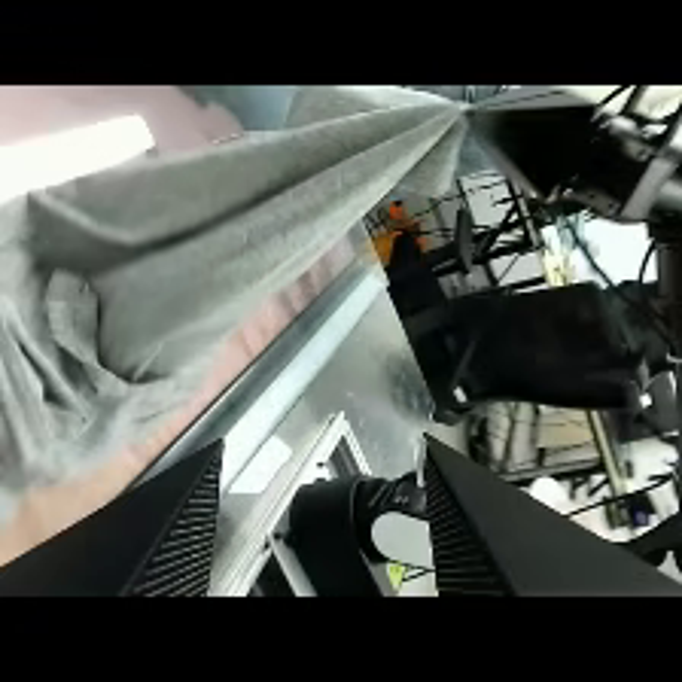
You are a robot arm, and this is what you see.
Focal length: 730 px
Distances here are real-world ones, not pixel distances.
Query: Give an estimate of the distance between pixel <71, 455> and pixel <25, 485>.
Result: 0.048m
Query: What's the distance from my viewpoint to pixel <439, 339>?
Result: 2.047m
Query: Compute the depth of pixel <71, 455> in camera coordinates.
Result: 0.548m
Query: Please report the distance between the lens and pixel <25, 485>.
Result: 0.506m
Query: Estimate how far from the lens pixel <400, 573> is.
Result: 0.755m
Query: closest to cam between pixel <126, 433> and pixel <452, 360>?
Result: Pixel <126, 433>
